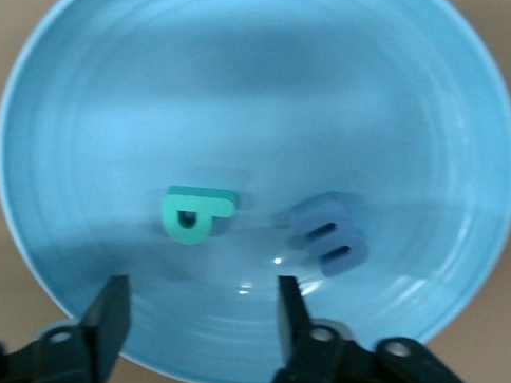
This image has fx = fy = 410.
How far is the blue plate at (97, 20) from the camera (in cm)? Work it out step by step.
Real size ≈ 19.1 cm
Edge pixels: (7, 224), (503, 79)
Size in pixels = √((503 − 7)² + (224 − 79)²) = 517 px
Depth = focal length × real size / size in pixels = 410 × 19.1 / 517 = 15.1 cm
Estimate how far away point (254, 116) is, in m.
0.17
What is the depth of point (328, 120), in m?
0.16
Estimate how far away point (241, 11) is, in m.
0.15
